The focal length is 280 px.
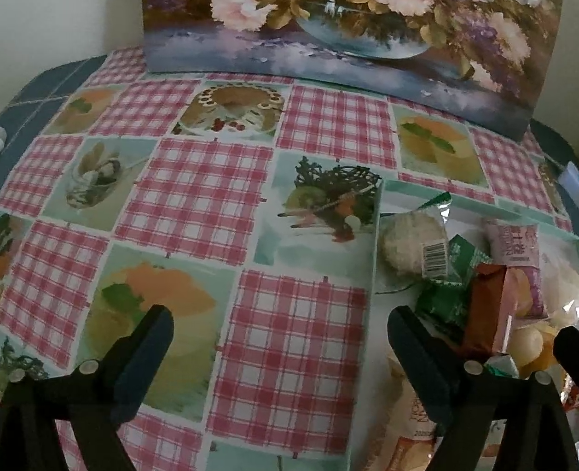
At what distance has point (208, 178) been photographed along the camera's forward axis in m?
0.246

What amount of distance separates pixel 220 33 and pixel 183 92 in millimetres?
96

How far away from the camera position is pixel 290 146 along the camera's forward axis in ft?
0.874

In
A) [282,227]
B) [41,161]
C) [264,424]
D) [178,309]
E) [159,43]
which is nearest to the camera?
[264,424]

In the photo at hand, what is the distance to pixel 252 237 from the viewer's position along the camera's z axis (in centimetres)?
21.9

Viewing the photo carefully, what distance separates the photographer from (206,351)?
0.577ft

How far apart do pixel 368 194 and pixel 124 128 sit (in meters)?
0.285

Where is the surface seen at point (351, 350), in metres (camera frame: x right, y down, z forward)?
(0.043, 0.079, 0.181)

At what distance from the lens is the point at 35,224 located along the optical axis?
0.213 meters

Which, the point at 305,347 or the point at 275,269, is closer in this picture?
the point at 305,347

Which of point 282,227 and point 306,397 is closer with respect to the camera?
point 306,397

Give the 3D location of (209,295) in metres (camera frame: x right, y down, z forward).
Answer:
(-0.057, 0.043, 0.195)

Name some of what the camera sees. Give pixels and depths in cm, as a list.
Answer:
- checked tablecloth [197, 191]: 23.8 cm

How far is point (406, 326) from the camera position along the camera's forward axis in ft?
0.303

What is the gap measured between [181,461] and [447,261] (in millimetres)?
223

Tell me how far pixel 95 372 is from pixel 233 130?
0.856 ft

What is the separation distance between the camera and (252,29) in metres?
0.289

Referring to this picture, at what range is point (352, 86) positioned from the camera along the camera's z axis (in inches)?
12.98
